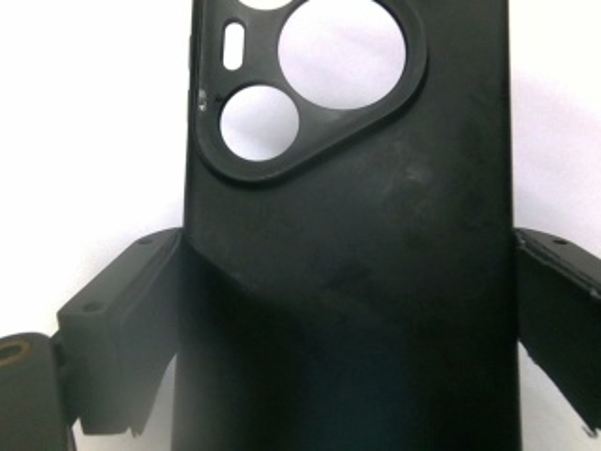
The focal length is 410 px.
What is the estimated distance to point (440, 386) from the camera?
75 millimetres

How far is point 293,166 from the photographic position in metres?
0.077

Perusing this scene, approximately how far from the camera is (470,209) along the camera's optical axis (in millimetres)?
76

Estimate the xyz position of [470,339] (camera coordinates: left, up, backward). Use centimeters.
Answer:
(-3.2, -2.1, -7.5)

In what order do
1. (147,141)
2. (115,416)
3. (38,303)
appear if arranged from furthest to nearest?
(147,141)
(38,303)
(115,416)

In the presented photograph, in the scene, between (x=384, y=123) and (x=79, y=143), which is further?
(x=79, y=143)

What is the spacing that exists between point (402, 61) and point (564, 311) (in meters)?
0.128

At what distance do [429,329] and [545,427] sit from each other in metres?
0.074

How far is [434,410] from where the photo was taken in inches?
2.93

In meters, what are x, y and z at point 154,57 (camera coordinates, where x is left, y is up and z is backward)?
(0.062, 0.072, -0.174)

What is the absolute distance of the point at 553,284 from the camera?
73mm

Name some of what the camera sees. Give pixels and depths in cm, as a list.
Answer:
- case (350, 186): 7.6 cm

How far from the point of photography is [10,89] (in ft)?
0.560

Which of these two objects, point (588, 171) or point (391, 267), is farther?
point (588, 171)

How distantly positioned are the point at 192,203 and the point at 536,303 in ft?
0.231

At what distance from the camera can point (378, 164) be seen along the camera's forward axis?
7.6cm

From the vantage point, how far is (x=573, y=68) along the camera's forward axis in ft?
0.537

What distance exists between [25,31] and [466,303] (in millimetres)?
213
